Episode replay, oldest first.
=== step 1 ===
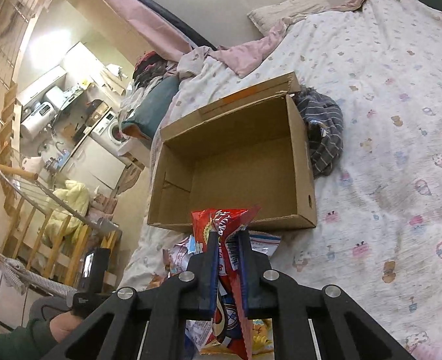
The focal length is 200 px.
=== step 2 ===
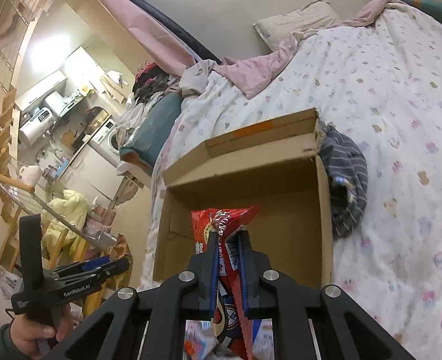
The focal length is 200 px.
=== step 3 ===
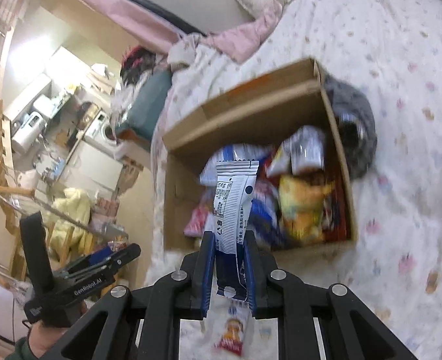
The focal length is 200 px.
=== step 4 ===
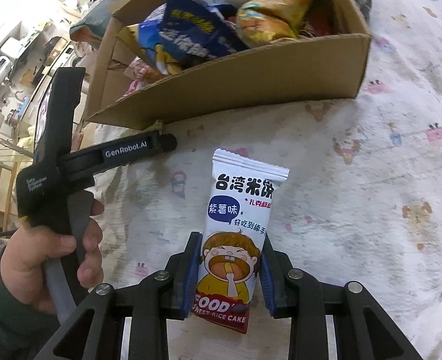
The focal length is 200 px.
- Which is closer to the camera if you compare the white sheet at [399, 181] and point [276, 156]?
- the white sheet at [399, 181]
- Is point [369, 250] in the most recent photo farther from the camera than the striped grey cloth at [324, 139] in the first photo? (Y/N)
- N
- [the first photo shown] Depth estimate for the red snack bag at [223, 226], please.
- 11.5 cm
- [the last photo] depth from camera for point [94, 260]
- 13.7 cm
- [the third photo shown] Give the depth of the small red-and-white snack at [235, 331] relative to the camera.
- 23.4 cm
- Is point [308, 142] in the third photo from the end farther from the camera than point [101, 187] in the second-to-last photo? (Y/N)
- N
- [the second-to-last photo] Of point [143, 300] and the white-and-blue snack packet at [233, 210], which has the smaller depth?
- point [143, 300]
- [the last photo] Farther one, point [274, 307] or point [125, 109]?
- point [125, 109]
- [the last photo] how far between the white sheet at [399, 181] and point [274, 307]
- 12.0 cm
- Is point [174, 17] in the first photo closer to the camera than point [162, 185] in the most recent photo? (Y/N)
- N
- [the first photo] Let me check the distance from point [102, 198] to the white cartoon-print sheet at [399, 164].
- 262.4 cm
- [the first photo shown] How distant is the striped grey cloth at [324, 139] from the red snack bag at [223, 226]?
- 24.4 cm
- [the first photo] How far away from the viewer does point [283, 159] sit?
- 35.0 cm
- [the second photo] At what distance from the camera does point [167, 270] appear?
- 34.1 cm
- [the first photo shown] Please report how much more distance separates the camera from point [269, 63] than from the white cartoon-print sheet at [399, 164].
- 47.0 cm
